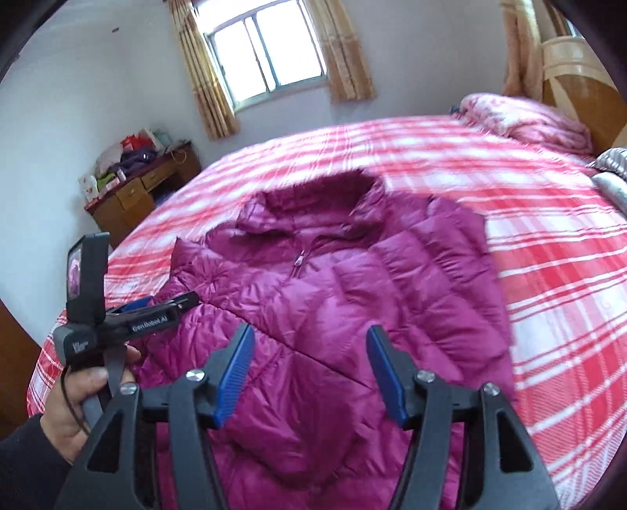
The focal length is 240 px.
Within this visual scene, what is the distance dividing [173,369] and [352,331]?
0.510ft

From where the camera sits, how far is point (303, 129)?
1905 mm

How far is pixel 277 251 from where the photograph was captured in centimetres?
31.0

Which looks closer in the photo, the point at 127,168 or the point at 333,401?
the point at 333,401

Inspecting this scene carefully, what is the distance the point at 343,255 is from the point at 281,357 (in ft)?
0.436

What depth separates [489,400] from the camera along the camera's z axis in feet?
0.179

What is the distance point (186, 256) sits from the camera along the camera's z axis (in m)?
0.309

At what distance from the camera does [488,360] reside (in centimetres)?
12.1

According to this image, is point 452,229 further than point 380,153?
No

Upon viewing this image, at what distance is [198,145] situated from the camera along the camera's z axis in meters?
2.133

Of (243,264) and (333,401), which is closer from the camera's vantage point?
(333,401)

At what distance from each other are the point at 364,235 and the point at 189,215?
0.536m

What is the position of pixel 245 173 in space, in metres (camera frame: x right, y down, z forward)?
(-0.206, -0.320, 0.762)

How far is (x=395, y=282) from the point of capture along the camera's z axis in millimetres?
199

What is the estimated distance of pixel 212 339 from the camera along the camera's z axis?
18.7cm

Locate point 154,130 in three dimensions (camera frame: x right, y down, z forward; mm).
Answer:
(-1682, -1522, 1965)

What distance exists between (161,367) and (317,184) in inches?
12.86
